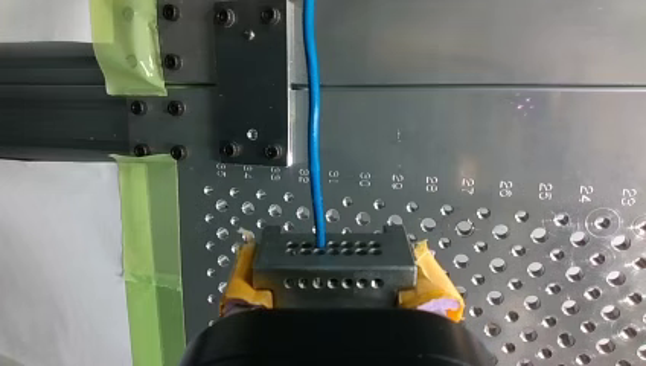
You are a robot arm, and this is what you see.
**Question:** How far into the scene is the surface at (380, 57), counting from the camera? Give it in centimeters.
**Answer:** around 26.4 centimeters

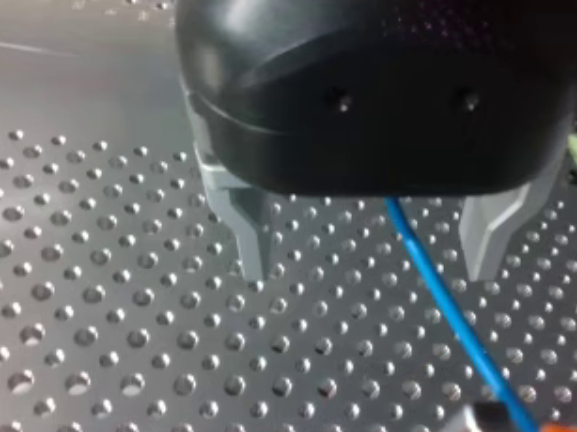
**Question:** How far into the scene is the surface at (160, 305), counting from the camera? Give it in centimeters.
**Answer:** around 25.4 centimeters

